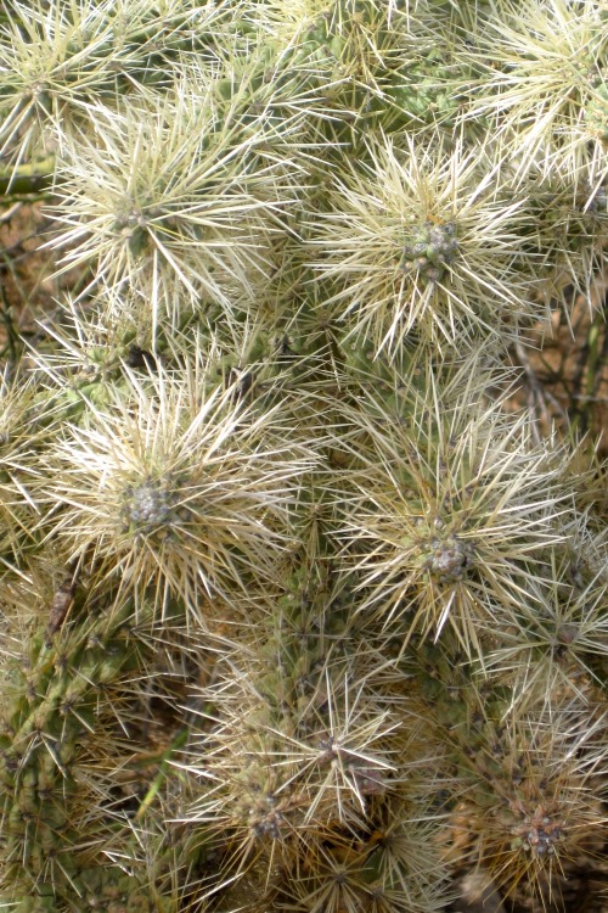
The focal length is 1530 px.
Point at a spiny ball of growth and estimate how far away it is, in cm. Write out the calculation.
Location: (445, 504)
Edge pixels: (428, 370), (467, 653)
Size in the image = √((467 − 428)² + (653 − 370)²) = 286 px
Physical size ≈ 9.5 cm
Distance from the camera = focal length × physical size ÷ size in the image = 1530 × 9.5 ÷ 286 = 50.8 cm
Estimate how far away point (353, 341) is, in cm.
54.6
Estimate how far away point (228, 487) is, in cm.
48.1
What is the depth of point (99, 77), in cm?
54.0
